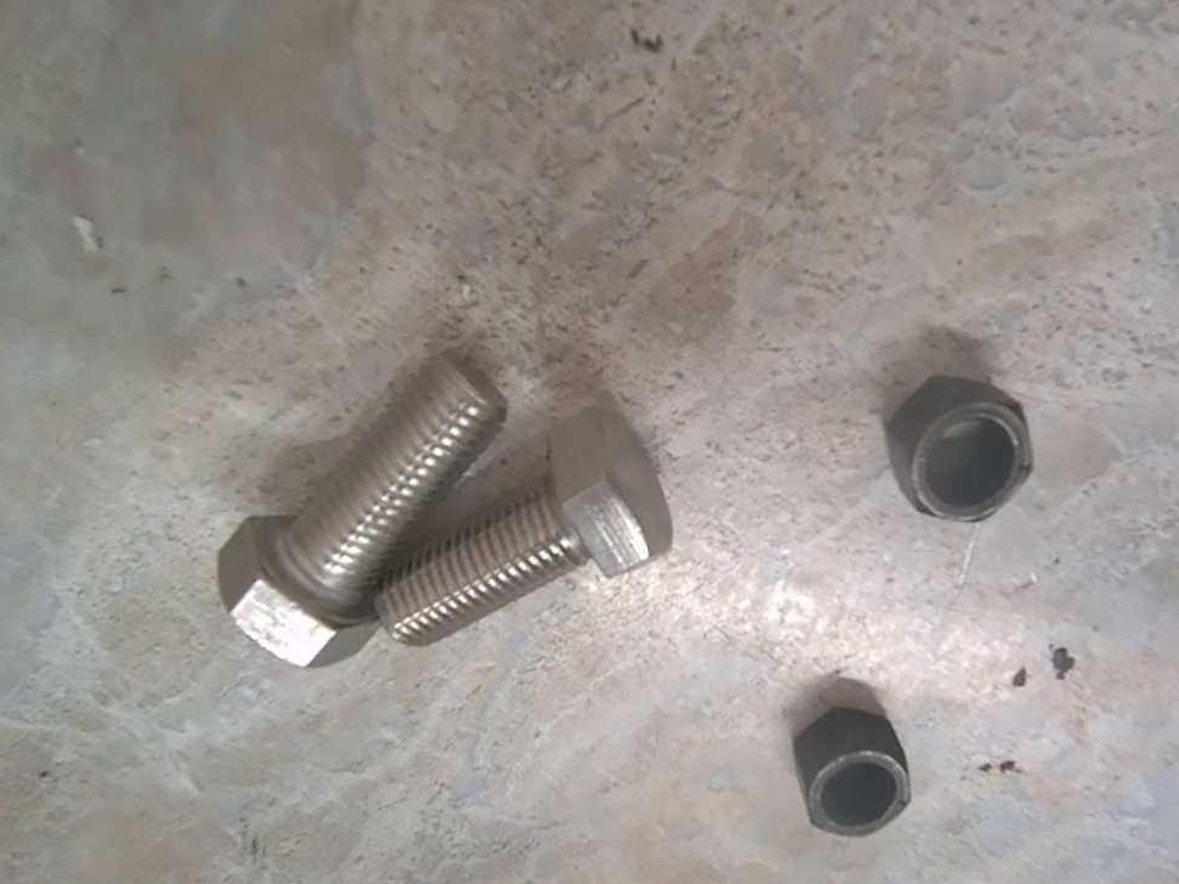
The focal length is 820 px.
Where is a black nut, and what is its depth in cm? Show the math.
Location: (957, 431)
Edge pixels: (946, 377), (975, 519)
Span in pixels = sqrt((975 - 946)**2 + (519 - 377)**2) = 145 px
Physical span ~ 2.3 cm
Depth = focal length * physical span / span in pixels = 820 * 2.3 / 145 = 13.0 cm
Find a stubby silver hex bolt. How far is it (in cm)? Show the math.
Location: (299, 562)
Edge pixels: (256, 641), (473, 370)
Span in pixels = sqrt((473 - 256)**2 + (641 - 370)**2) = 347 px
Physical span ~ 5.1 cm
Depth = focal length * physical span / span in pixels = 820 * 5.1 / 347 = 12.1 cm
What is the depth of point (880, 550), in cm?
15.5
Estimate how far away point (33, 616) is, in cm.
14.8
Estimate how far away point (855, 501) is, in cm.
15.1
